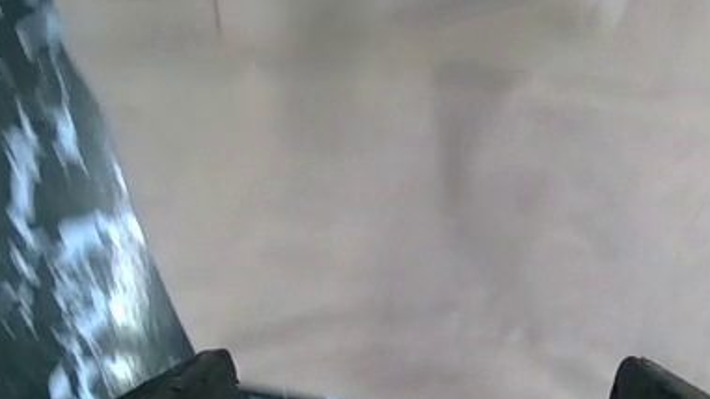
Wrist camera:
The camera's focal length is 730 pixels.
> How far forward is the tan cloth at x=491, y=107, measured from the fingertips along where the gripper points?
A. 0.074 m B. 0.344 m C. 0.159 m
C. 0.159 m
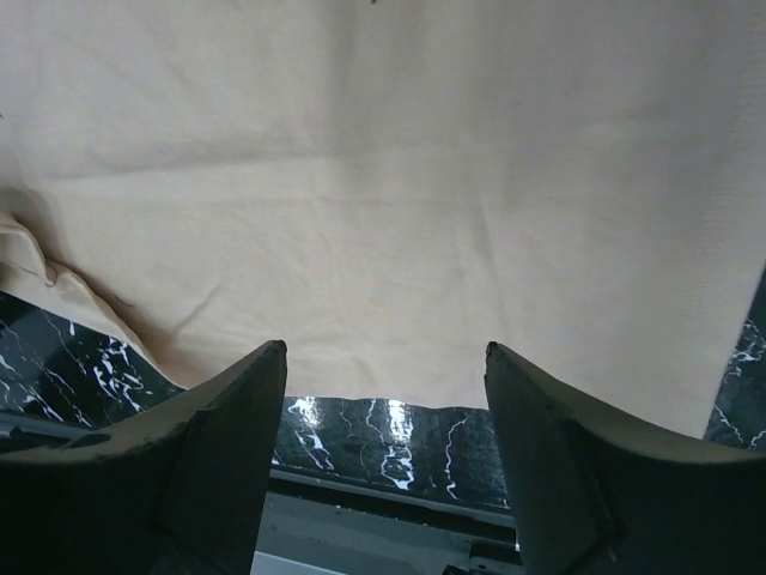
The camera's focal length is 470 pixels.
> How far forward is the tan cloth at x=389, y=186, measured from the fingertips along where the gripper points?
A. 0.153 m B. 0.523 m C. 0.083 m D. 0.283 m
C. 0.083 m
